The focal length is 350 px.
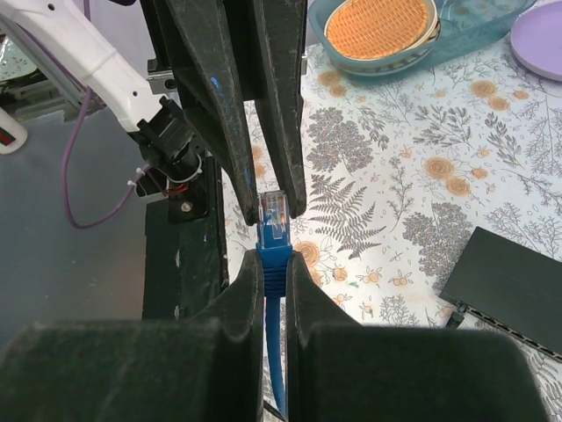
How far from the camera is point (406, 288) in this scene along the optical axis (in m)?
0.436

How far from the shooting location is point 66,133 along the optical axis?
752 millimetres

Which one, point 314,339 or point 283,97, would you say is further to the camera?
point 283,97

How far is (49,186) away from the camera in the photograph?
67.6 cm

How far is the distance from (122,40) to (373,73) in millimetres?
512

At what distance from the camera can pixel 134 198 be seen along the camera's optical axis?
2.011ft

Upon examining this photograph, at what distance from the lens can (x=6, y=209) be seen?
26.39 inches

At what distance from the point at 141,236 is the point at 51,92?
55.2cm

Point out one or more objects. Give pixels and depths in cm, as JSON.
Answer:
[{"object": "blue plug", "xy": [274, 224], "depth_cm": 13.3}]

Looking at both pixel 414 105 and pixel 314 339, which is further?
pixel 414 105

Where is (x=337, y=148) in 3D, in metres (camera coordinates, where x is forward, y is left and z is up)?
(0.570, -0.093, 0.110)

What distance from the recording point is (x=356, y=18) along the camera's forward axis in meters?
0.661

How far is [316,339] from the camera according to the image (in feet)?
0.126

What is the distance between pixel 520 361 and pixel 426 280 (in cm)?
43.9

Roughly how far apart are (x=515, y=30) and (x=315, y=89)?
13.96 inches

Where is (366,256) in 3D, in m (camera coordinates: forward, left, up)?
(0.469, -0.116, -0.056)

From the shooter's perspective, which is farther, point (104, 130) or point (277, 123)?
point (104, 130)

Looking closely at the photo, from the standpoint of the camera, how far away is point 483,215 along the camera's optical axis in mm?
462
